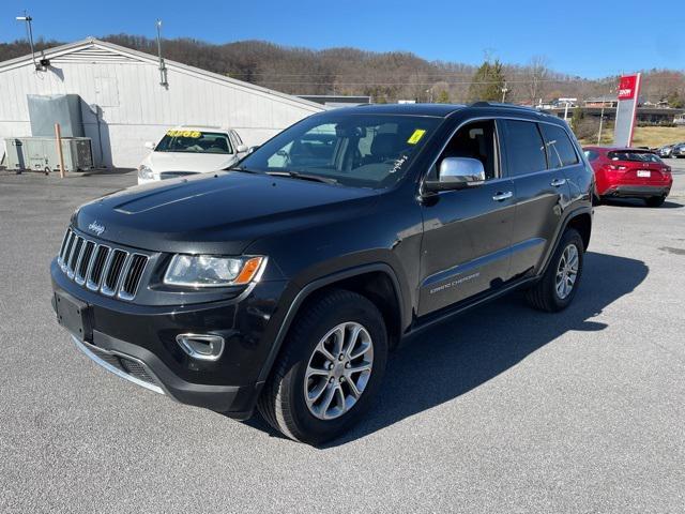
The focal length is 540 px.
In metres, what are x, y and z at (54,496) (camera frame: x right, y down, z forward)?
(-1.33, 1.10, 2.49)

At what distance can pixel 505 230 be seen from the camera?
13.5ft

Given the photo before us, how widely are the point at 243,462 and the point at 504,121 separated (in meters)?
3.15

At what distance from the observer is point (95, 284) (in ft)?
9.02

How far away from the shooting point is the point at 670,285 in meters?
6.38

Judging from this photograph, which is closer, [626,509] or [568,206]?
[626,509]

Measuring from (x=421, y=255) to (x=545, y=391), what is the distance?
1.34 metres

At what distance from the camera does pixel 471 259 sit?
148 inches

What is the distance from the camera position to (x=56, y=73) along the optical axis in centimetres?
2064

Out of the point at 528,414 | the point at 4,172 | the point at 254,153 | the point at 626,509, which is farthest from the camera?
the point at 4,172

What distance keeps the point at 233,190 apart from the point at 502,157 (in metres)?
2.15

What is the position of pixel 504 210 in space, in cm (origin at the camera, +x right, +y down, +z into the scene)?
(122, -35, 406)

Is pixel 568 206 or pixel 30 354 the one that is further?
pixel 568 206

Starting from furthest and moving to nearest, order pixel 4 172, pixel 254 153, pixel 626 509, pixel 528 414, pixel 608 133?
pixel 608 133 > pixel 4 172 > pixel 254 153 > pixel 528 414 > pixel 626 509

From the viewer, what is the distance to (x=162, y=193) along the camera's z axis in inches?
126

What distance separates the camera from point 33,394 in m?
3.37

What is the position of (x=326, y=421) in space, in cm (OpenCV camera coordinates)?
(-8, 90, 295)

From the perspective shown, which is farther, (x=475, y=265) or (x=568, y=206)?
(x=568, y=206)

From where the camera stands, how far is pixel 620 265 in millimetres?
7324

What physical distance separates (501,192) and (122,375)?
2.86m

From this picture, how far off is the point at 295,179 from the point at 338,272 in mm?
1001

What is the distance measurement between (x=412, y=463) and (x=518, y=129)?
2.89 meters

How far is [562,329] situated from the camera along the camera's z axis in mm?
4844
